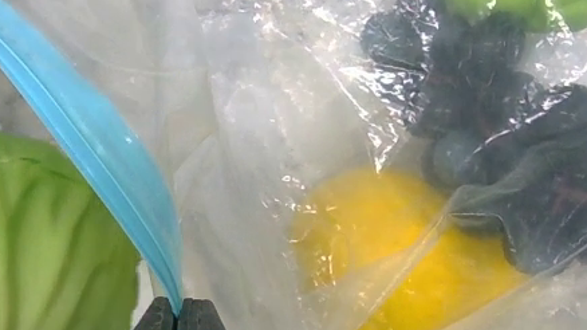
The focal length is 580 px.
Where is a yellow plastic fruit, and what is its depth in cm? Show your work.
Position in the image: (369, 217)
Edge pixels: (347, 173), (441, 327)
Apparent size = sqrt((441 - 347)^2 + (327 - 173)^2) = 180 px
Real size: about 6.7 cm
Depth = focal length * real size / apparent size = 580 * 6.7 / 180 = 21.6 cm
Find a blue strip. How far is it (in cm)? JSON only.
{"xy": [103, 148], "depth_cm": 12.2}
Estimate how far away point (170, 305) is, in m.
0.133
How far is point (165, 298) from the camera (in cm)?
14.3
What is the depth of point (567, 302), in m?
0.218
